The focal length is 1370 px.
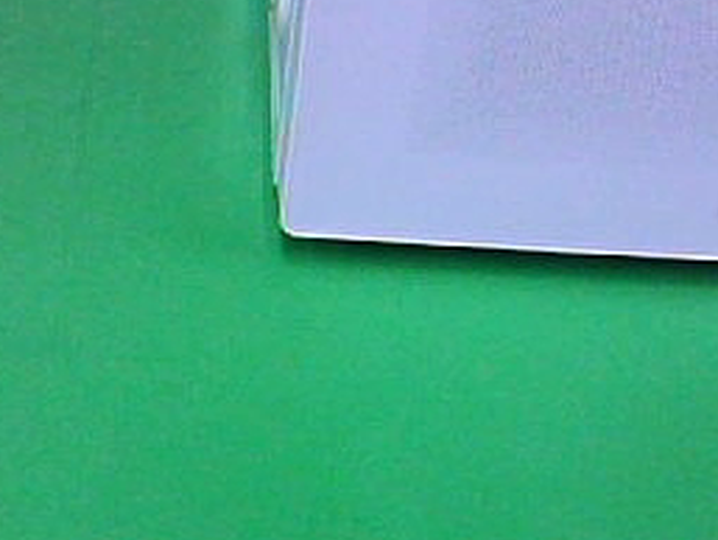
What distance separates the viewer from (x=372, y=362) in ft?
1.689

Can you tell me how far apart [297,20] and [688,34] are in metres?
0.135

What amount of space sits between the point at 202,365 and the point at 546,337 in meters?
0.133

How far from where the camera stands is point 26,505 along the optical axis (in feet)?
1.480

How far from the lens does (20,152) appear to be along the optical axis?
58.0 centimetres

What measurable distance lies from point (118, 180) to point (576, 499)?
231 millimetres

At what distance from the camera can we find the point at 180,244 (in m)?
0.550

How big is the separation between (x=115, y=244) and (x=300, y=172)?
8.7 cm

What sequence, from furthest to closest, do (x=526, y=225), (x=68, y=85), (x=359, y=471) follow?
1. (x=68, y=85)
2. (x=526, y=225)
3. (x=359, y=471)

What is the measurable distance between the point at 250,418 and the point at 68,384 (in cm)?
6.7

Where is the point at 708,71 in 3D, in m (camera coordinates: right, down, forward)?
(0.122, -0.069, 0.497)

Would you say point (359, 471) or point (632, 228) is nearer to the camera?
point (359, 471)

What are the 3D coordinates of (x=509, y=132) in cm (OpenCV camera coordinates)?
(5.5, -5.0, 51.0)

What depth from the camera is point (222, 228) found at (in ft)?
1.834

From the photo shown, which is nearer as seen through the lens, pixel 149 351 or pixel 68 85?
pixel 149 351

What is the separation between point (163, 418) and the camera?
0.484 meters

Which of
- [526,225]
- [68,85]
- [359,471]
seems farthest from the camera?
[68,85]

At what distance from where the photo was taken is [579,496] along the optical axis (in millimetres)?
480

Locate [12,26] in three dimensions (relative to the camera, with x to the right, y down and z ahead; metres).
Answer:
(-0.161, -0.113, 0.643)

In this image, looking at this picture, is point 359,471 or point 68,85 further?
point 68,85

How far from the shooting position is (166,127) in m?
0.602

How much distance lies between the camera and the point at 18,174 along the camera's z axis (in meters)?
0.570

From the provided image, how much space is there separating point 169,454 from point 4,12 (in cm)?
27.6
